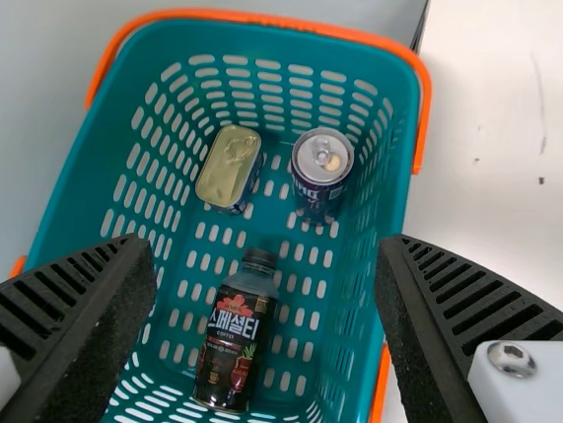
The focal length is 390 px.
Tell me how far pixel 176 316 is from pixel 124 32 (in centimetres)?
31.1

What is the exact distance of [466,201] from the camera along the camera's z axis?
33.4 cm

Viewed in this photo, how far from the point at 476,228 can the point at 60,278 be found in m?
0.322

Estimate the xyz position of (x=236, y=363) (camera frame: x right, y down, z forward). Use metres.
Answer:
(-0.045, 0.149, 0.379)

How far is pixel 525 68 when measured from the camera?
1.197 ft

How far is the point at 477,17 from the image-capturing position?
0.385m

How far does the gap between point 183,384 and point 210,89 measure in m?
0.335

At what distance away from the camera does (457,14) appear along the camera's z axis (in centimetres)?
38.7

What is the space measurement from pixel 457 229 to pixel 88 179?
0.314m

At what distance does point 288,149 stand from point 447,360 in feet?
1.500

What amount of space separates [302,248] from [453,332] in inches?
15.65

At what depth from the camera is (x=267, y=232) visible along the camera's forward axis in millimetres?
485

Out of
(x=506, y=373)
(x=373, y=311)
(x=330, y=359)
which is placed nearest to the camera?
(x=506, y=373)

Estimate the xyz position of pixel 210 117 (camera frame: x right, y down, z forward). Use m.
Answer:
(-0.089, -0.117, 0.483)

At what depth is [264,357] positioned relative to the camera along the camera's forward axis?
445 mm

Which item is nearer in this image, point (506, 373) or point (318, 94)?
point (506, 373)

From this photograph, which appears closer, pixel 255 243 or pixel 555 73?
pixel 555 73

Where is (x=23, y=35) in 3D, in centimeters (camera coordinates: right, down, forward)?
(-27.9, -19.1, 41.7)

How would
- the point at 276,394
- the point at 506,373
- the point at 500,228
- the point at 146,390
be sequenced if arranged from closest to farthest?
the point at 506,373 → the point at 500,228 → the point at 146,390 → the point at 276,394

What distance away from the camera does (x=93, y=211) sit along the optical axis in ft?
1.087

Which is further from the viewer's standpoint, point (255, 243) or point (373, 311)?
point (255, 243)

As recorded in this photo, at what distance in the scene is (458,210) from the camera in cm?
33.2

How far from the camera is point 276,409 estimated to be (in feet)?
1.361
